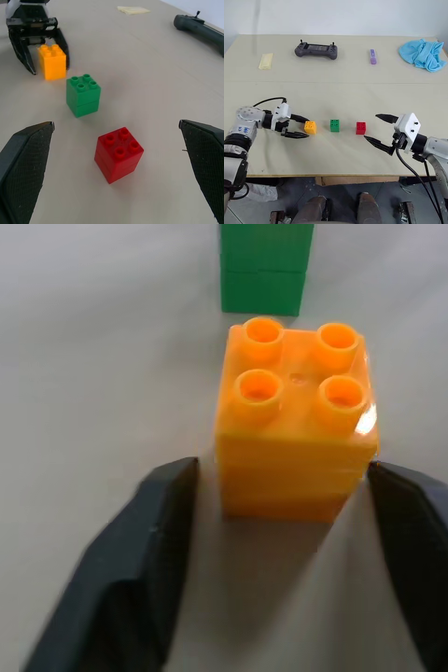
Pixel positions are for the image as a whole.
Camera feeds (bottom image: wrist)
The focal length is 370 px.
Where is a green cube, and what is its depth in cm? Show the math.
Position in the image: (267, 266)
Edges: (219, 270), (306, 270)
Size in the image = 306 − 219 = 87 px
Actual size ≈ 3.0 cm
Distance from the camera = focal length × actual size / size in the image = 370 × 3.0 / 87 = 12.8 cm
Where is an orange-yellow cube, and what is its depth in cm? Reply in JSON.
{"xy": [295, 420], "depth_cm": 7.5}
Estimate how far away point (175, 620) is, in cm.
7.6
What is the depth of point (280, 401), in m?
0.074
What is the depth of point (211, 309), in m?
0.143
